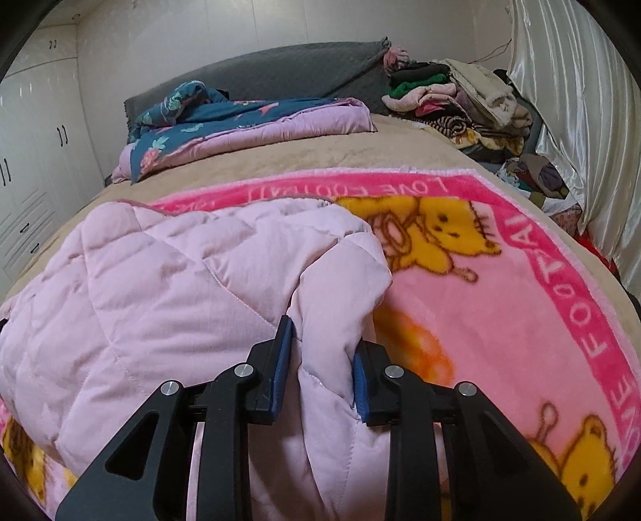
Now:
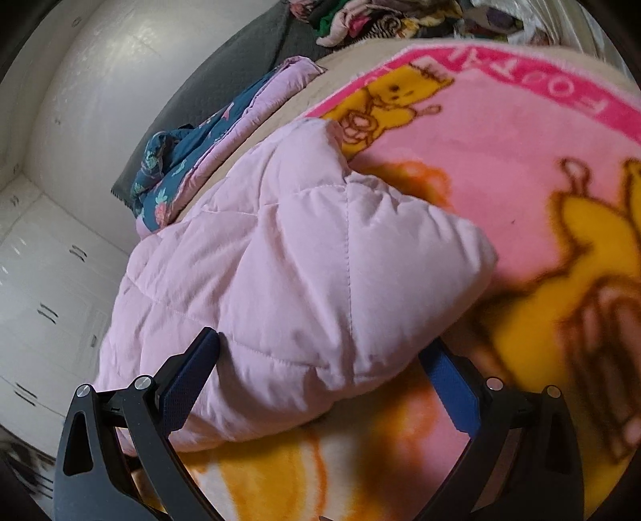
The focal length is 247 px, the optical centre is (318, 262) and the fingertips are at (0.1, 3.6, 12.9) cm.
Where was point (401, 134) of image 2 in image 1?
[429, 284]
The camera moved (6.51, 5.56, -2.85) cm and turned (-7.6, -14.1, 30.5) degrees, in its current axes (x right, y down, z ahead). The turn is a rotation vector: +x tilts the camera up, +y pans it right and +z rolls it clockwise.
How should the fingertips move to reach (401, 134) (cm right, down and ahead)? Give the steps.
Same point in image 1: (429, 284)
Lens distortion: large, but it mostly cancels out here
Corrected for the turn = (429, 284) rotated by (7.6, 14.1, -30.5) degrees = (498, 166)
Parallax in x = 498 - 401 = 97 px
Pixels from centre = 498 - 318 = 180 px
Depth = (focal length × move right - pixels from centre × move ahead) / parallax = (247 × 6.51 - 180 × (-2.85)) / 97 = (1607.97 - (-513)) / 97 = 2120.97 / 97 = 21.9 cm
Right of the camera ≈ 8.5 cm
Down from the camera ≈ -13.2 cm
Offset = (right, down, depth) - fingertips = (8.5, -13.2, 21.9) - (0.1, 3.6, 12.9) = (8.4, -16.8, 9.0) cm
Would closing now pinch that exact spot? no
